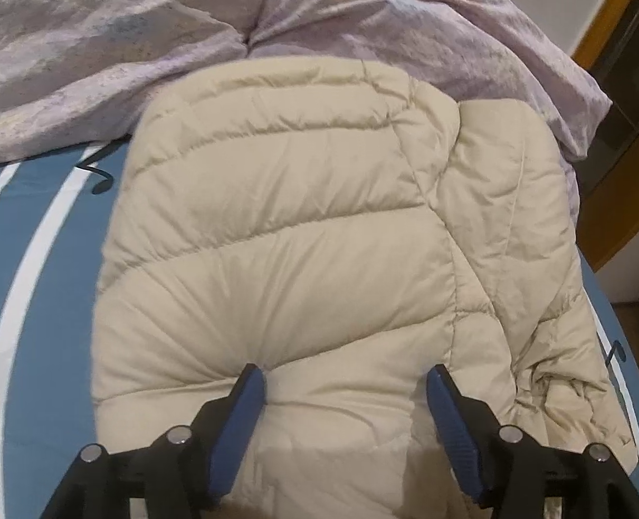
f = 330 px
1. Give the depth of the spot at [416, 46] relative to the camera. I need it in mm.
286 millimetres
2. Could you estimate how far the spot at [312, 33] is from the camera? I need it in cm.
29.7 centimetres
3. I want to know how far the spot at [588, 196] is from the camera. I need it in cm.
117.2 centimetres
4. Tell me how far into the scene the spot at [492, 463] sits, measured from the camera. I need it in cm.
5.9 centimetres
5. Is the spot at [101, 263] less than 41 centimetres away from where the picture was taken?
yes
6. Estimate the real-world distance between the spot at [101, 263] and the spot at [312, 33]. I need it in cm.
30.9 centimetres
